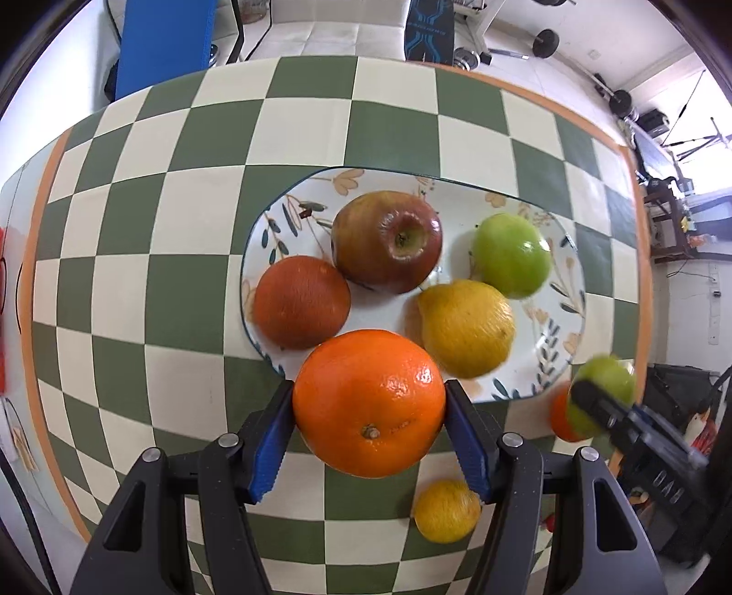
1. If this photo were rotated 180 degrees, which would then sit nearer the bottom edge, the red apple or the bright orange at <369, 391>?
The red apple
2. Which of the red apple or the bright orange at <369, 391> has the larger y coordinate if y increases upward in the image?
The red apple
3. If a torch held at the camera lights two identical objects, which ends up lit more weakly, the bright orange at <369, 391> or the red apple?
The red apple
